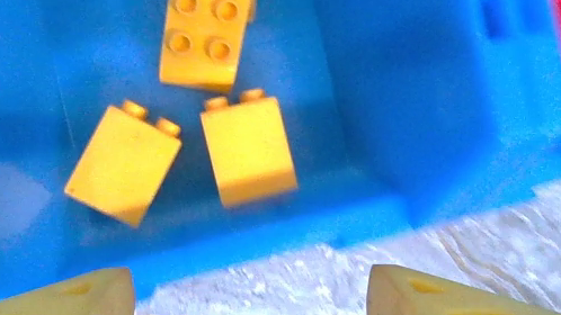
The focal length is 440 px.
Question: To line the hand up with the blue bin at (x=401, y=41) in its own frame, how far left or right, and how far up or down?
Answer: 49 mm to the right, 35 mm up.

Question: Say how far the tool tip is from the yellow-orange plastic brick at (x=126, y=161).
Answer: 94 mm.

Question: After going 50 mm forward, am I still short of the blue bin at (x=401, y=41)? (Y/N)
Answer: Y.

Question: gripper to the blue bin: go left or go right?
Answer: Right.

